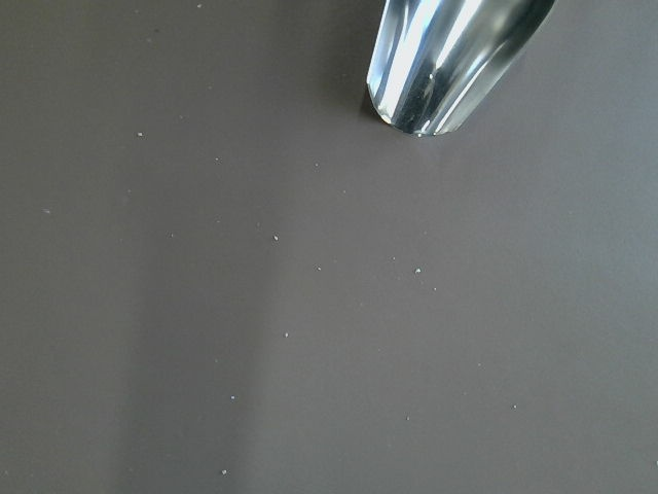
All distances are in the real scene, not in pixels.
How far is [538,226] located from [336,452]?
0.216m

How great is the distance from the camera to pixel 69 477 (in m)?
0.347

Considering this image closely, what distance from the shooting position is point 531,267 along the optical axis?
0.335 m

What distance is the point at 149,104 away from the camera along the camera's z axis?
12.96 inches

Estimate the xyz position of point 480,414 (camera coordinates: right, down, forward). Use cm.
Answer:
(10.8, 12.1, 34.2)

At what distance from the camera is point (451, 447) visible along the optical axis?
0.344 meters

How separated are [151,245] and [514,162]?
10.26 inches

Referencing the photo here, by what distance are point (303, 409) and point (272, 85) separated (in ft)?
0.752

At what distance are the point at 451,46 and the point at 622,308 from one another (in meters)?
0.217

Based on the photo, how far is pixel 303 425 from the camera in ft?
1.127

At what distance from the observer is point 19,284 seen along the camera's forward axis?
0.338m

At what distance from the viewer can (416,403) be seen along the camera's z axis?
34.2cm

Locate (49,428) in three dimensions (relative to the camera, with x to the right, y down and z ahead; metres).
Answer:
(-0.204, 0.133, 0.345)

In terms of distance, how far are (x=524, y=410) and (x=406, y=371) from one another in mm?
90

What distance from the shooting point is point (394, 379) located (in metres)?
0.341

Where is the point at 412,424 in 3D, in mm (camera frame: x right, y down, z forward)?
(59, 129, 343)

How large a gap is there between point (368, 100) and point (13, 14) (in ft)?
0.826

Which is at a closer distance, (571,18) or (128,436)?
(571,18)

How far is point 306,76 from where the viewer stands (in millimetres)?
328
